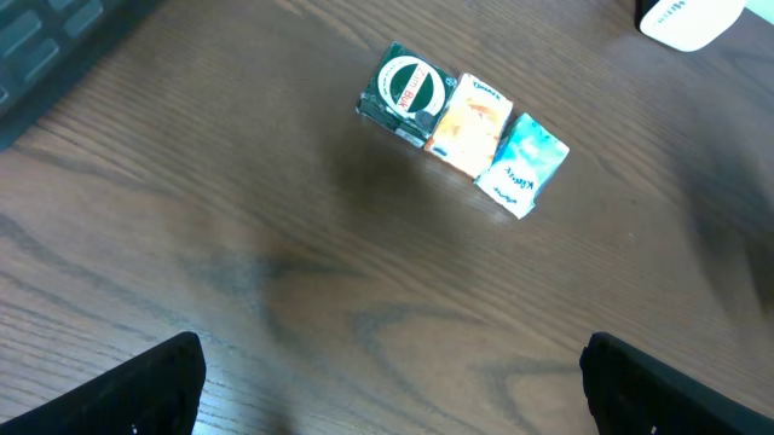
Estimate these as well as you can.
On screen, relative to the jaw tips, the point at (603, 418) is lower.
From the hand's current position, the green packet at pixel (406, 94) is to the right.
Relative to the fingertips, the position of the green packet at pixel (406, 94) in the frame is higher.
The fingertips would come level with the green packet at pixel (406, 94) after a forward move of 24.6 cm.
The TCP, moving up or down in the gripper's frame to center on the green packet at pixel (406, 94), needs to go 2.4 cm up.
